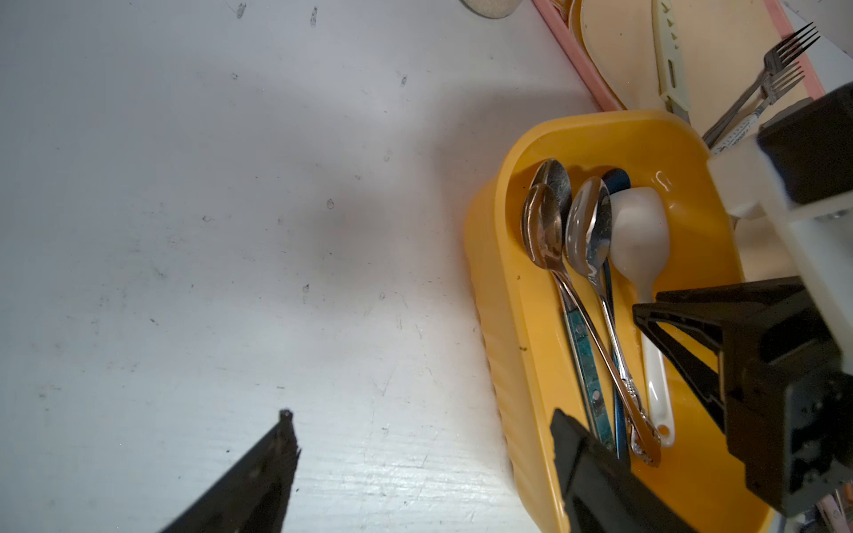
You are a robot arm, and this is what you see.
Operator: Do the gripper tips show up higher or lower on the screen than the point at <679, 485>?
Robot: The gripper tips are higher in the camera image.
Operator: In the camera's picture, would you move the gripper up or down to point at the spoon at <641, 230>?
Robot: Up, as the camera sees it.
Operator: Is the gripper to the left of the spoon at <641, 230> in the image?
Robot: yes
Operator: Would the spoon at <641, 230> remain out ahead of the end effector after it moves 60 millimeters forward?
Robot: yes
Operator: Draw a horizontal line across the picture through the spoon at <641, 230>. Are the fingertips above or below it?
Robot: The fingertips appear below the spoon at <641, 230> in the picture.
